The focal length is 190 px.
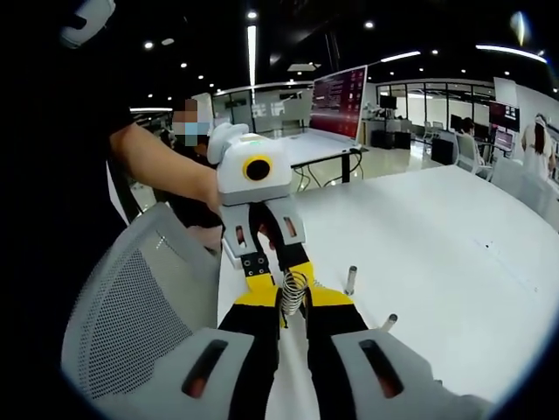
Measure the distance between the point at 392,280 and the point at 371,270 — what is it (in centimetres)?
4.3

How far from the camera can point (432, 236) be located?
32.4cm

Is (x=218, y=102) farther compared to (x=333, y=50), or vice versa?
(x=218, y=102)

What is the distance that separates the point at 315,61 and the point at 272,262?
563.4 cm

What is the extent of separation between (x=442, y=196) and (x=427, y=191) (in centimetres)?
6.2

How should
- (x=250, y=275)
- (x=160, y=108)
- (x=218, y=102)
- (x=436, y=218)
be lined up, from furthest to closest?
(x=218, y=102)
(x=160, y=108)
(x=436, y=218)
(x=250, y=275)

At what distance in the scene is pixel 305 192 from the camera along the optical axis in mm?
609

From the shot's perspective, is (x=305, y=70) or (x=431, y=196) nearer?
(x=431, y=196)

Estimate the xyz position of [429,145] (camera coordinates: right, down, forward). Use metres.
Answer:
(4.005, -1.703, 3.902)

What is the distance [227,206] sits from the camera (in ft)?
0.614

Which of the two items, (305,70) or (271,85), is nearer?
(305,70)

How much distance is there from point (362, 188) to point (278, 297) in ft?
1.847

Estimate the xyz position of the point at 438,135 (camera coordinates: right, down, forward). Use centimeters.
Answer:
(410.3, -192.9, 352.7)

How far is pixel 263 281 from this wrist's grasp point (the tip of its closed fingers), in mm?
30

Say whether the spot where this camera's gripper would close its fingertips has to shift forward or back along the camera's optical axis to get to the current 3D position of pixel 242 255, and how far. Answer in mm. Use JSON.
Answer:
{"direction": "forward", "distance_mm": 33}

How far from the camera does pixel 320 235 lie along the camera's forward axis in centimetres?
39.7

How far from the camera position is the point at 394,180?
617 millimetres

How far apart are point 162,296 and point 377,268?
34.8cm

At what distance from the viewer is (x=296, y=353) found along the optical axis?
18.1cm

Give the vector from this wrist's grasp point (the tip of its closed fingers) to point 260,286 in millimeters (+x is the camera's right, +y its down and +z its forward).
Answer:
(-26, 3, 14)

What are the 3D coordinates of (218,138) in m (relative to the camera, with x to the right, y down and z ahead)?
(-0.068, -0.067, 0.167)

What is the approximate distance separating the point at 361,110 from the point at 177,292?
0.564m

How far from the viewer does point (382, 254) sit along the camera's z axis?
1.042ft

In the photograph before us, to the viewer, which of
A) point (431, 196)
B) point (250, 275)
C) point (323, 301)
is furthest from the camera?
point (431, 196)

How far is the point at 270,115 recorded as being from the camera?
5.425m

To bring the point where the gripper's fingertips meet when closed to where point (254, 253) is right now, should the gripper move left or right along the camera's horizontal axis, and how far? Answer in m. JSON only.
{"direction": "left", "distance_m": 0.034}

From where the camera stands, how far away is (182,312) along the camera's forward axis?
203 millimetres
